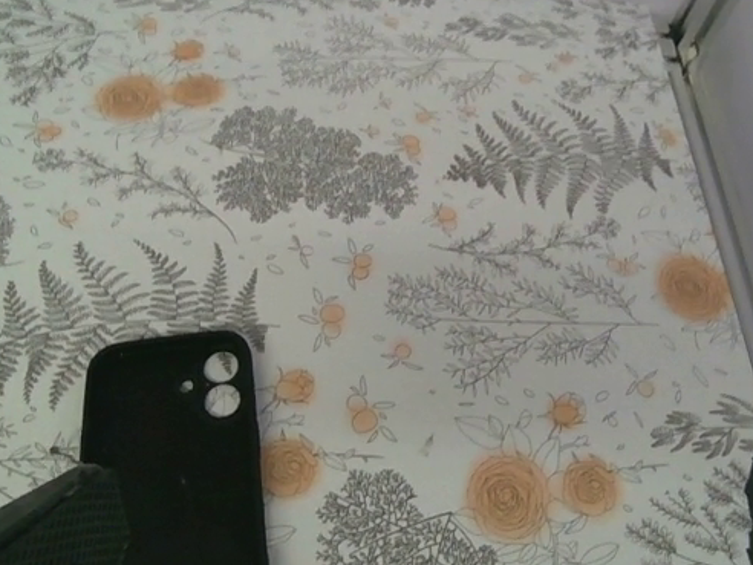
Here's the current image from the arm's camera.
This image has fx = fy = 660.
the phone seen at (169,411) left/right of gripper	Left.
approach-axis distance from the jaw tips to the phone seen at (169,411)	17 cm.
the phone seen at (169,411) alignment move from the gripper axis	Left by 13 cm / down by 12 cm.
